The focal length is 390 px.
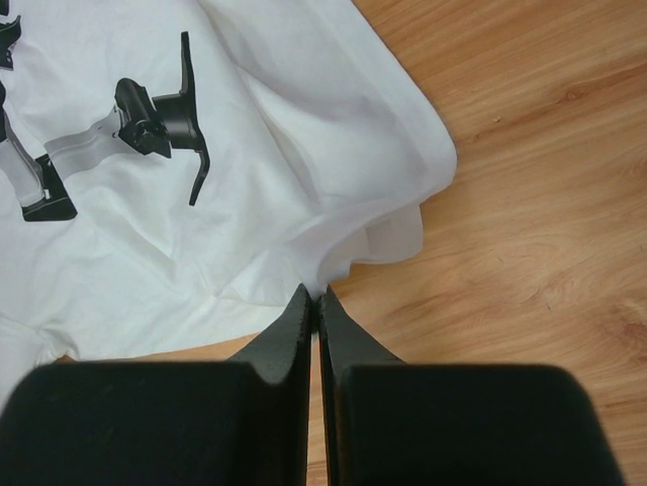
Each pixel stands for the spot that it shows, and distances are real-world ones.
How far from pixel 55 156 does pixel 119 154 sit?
63 mm

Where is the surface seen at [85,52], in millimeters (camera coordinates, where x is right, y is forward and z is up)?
(-186, 308, 151)

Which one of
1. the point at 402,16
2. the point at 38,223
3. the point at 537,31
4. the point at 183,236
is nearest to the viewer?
the point at 537,31

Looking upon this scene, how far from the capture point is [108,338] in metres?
0.345

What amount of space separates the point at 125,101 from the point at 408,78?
0.699 feet

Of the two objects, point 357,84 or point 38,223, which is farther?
point 38,223

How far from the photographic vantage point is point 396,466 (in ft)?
0.096

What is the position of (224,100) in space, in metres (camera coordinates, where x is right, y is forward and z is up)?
(-0.064, 0.264, 0.095)

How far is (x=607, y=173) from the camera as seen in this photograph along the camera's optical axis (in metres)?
0.223

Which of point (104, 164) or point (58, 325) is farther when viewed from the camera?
point (58, 325)

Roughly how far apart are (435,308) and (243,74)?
203 millimetres

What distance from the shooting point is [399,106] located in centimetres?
25.0

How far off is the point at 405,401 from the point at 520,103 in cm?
24.9

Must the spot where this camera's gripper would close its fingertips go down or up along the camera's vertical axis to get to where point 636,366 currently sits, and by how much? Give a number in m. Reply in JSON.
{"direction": "down", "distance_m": 0.054}

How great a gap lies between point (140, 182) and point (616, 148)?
322 mm

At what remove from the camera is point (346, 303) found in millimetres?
279

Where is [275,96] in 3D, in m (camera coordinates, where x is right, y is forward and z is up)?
(-0.029, 0.259, 0.096)

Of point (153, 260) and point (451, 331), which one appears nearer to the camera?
point (451, 331)

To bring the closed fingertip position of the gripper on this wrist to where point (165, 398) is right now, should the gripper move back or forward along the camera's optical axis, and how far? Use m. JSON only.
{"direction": "back", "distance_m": 0.117}

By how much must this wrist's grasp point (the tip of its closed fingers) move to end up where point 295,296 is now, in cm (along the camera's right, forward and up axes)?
(-0.7, -2.1, 0.3)

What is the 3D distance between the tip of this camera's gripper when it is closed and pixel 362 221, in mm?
74

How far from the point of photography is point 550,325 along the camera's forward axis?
241 mm

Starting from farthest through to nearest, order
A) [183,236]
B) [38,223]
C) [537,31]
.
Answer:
1. [38,223]
2. [183,236]
3. [537,31]

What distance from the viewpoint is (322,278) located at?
0.147 meters

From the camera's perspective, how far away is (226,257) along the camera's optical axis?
28.6 centimetres

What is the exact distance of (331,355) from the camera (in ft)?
0.268

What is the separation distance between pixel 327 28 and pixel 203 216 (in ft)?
0.510
